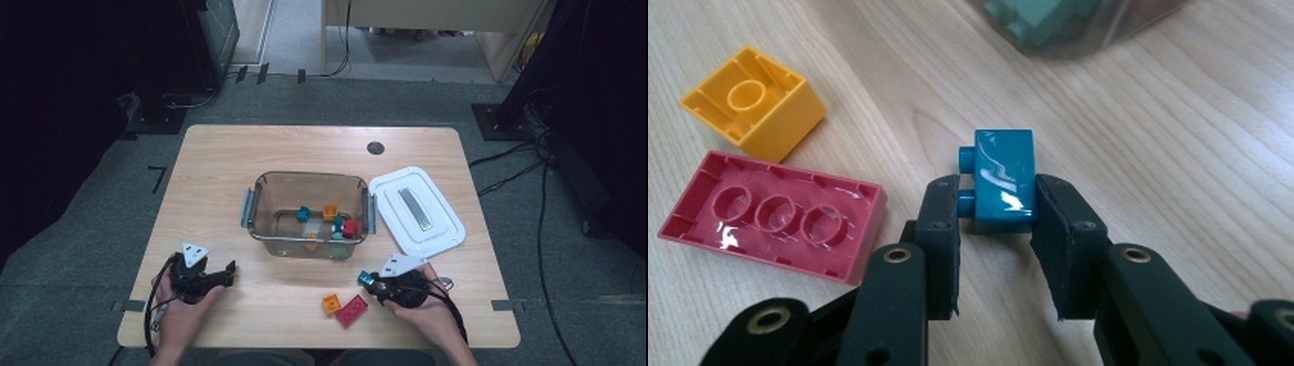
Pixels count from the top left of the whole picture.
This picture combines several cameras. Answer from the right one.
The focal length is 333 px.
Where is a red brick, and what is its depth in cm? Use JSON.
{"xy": [774, 219], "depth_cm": 10.8}
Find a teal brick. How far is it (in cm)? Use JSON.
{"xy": [1002, 181], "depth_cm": 9.0}
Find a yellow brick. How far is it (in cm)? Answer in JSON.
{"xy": [755, 102], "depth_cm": 11.9}
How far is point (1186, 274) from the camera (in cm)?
10.6
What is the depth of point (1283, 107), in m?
0.132
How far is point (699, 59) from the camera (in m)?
0.150
